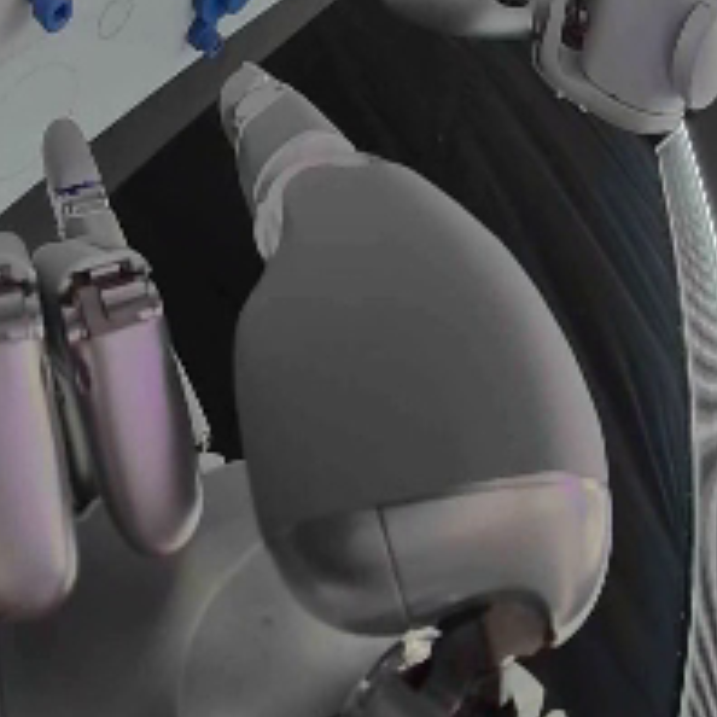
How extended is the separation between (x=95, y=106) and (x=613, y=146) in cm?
211.5

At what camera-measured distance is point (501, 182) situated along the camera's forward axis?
1.210m

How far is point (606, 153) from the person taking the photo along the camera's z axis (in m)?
1.767

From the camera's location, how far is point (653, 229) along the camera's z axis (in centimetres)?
178.6

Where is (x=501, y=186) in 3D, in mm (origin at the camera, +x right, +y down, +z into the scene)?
(375, -331, 1207)

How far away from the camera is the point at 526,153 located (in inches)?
53.30

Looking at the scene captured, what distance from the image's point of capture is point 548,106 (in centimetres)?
157.5

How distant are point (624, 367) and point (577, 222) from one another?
14.25 inches

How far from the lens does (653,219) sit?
6.004 feet

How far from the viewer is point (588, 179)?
1.561 metres

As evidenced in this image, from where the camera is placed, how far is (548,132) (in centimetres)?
150.7

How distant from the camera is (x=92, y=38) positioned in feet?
0.591

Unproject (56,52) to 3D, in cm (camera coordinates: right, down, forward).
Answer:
(-12.9, -10.3, 16.2)

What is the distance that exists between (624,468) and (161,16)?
1.239m

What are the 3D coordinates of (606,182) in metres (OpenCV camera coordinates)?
(0.919, -0.446, 1.644)
